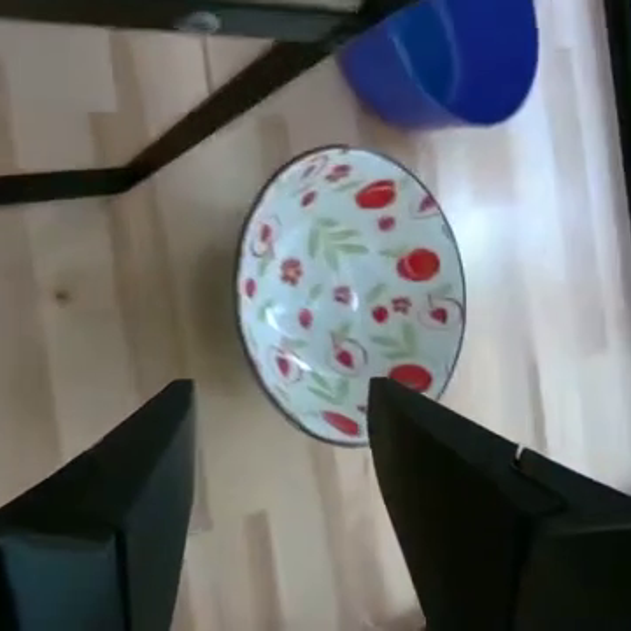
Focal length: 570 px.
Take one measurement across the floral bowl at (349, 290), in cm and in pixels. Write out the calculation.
Actual size ≈ 11.9 cm
Edge pixels: (351, 148), (351, 446)
Apparent size = 446 - 148 = 298 px
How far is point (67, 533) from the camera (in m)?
0.055
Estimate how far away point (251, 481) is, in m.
0.267
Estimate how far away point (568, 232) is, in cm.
40.4
